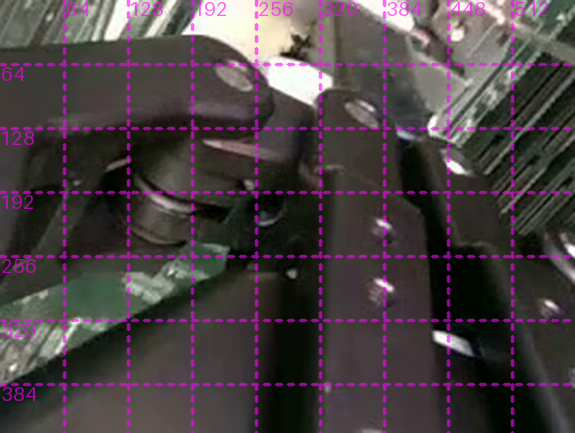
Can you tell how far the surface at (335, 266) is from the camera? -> 0.083 m from the camera.
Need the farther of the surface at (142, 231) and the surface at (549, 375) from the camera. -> I think the surface at (142, 231).
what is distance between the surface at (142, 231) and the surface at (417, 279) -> The distance is about 0.039 m.
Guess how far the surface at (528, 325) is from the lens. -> The depth is 0.091 m.
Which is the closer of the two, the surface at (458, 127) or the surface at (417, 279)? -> The surface at (417, 279) is in front.
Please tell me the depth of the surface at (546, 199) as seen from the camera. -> I'd estimate 0.199 m.
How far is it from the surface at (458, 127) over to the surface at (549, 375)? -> Close to 0.111 m.
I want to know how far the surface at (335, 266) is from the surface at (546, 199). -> About 0.128 m.
